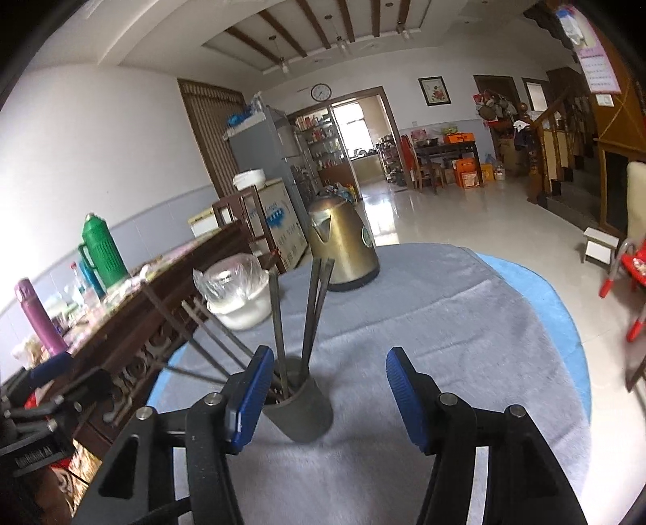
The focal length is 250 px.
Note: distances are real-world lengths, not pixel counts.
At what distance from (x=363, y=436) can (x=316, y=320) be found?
0.170 meters

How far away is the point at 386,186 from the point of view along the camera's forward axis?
4.374 metres

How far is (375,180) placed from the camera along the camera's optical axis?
4.409m

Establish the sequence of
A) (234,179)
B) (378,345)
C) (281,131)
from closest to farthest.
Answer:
(378,345), (234,179), (281,131)

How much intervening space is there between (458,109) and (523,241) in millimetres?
3222

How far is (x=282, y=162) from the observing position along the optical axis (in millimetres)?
2562

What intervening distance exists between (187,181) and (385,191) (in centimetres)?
359.7

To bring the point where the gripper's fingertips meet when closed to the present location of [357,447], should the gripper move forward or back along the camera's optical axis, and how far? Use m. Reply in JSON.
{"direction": "forward", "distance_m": 0.123}

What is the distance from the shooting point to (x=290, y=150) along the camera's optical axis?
2.812m

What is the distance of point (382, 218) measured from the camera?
2995 millimetres

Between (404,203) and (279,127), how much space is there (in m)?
1.990

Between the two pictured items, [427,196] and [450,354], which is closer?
[450,354]

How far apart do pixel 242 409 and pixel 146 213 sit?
197.0 centimetres

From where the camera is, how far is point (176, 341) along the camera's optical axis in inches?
23.43

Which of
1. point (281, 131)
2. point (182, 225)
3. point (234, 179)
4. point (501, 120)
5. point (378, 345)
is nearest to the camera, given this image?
point (378, 345)

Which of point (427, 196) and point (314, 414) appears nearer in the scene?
point (314, 414)

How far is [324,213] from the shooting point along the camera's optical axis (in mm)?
516

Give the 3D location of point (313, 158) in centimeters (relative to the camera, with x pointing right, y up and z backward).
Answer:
(-24.0, 226.0, -404.5)

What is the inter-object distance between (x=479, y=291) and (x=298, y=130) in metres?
4.178

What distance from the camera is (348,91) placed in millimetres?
3304

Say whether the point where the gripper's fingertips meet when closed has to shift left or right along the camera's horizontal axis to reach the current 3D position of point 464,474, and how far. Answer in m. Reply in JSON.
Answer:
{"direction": "right", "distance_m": 0.037}

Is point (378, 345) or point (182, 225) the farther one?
point (182, 225)

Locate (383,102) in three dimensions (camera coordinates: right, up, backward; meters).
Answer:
(0.967, 3.123, -3.334)

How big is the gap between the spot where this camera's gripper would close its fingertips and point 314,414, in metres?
0.170

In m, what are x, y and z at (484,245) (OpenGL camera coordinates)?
(1.244, 0.310, -1.657)

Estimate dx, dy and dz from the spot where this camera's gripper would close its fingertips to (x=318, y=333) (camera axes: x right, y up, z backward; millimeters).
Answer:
(-18, -59, -348)

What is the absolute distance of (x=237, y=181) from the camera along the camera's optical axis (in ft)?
7.091
